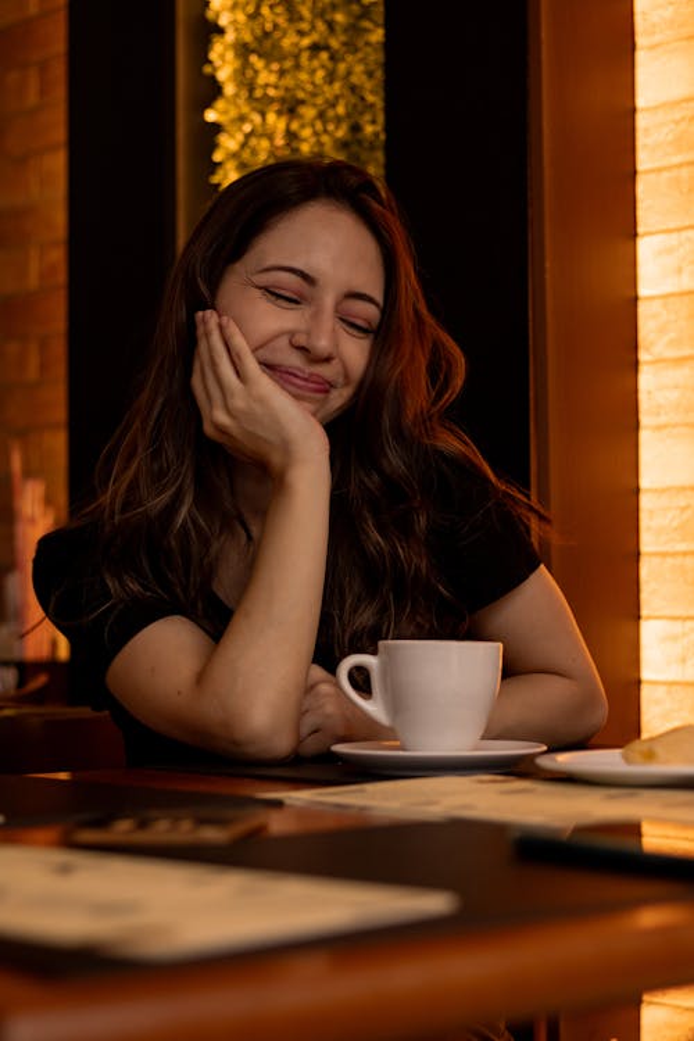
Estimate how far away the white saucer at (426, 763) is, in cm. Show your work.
Edge pixels: (331, 753), (546, 751)
Real size ≈ 14.2 cm
Size in the image = √((546 − 331)² + (753 − 751)²) = 215 px
Focal length ≈ 2730 px
Distance = focal length × real size ÷ size in the image = 2730 × 14.2 ÷ 215 = 180.3 cm
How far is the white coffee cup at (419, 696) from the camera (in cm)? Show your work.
Edge pixels: (336, 678), (501, 678)
Real size ≈ 11.4 cm
Size in the image = 501 − 336 = 165 px
Distance = focal length × real size ÷ size in the image = 2730 × 11.4 ÷ 165 = 188.6 cm
